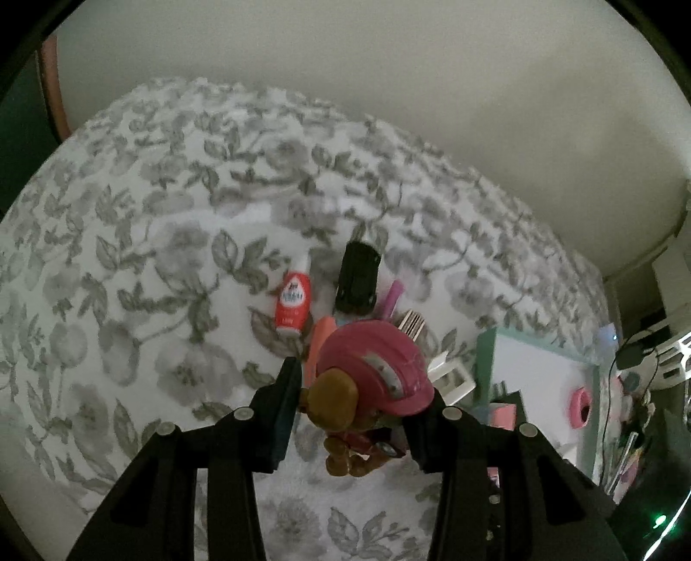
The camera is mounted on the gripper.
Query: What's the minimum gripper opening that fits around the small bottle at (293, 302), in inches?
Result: My estimate is 1.0 inches.
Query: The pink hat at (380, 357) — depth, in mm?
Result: The depth is 89 millimetres.
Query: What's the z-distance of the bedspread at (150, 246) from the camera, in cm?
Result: I'd say 21.0 centimetres.
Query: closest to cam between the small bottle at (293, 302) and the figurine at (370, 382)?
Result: Looks like the figurine.
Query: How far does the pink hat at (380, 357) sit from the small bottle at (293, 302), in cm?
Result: About 13.3 centimetres apart.
